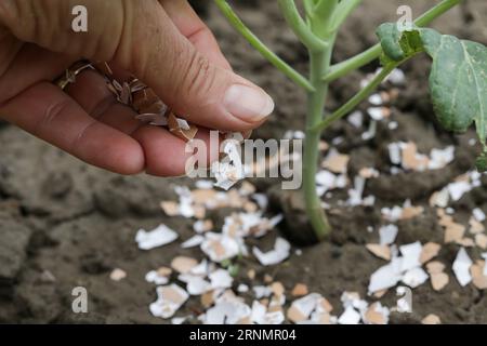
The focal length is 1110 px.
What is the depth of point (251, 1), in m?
0.488
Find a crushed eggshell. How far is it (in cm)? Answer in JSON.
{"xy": [155, 237], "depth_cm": 39.5}
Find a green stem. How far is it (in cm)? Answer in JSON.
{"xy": [313, 142], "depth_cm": 36.0}
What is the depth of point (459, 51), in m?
0.294
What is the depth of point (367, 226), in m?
0.390
